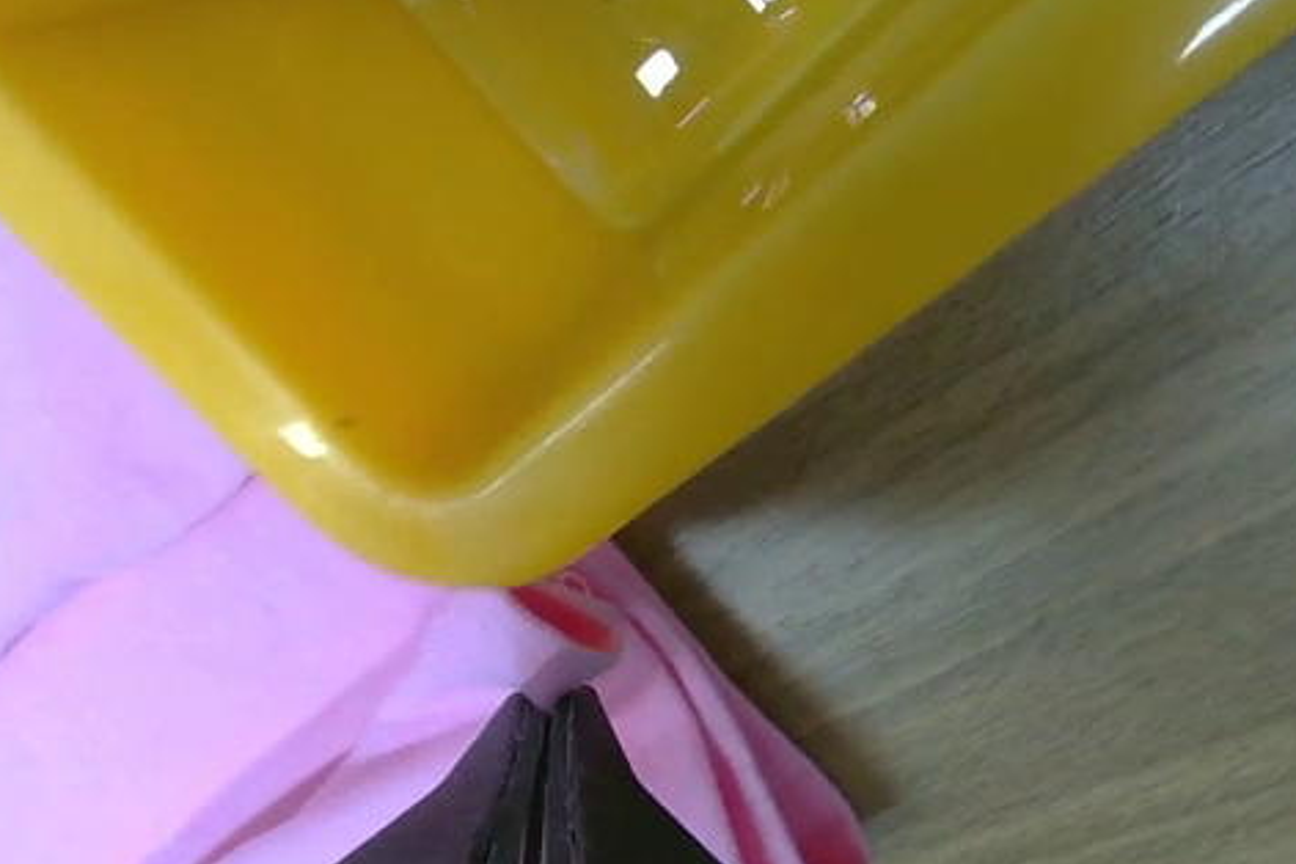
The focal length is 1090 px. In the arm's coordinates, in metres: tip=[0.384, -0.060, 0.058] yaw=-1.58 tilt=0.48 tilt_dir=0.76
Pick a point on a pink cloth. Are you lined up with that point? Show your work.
Pink cloth: pixel (31, 653)
Going straight down, the gripper lands at: (599, 639)
Error right in the picture ≈ -0.129 m
Error up in the picture ≈ -0.035 m
Picture right, in the arm's axes = (cos(yaw), sin(yaw)) = (cos(-1.58), sin(-1.58)) = (-0.009, -1.000)
Picture up, in the arm's axes = (-sin(yaw), cos(yaw)) = (1.000, -0.009)
Move = error right × picture right + error up × picture up = -0.129 × (-0.009, -1.000) + (-0.035) × (1.000, -0.009) = (-0.034, 0.129) m
Target = tip + move = (0.384, -0.060) + (-0.034, 0.129) = (0.350, 0.069) m
Length of the move = √((-0.034)² + 0.129²) = 0.133 m
Lined up (within 0.02 m)? 0.133 ≥ 0.02, so no
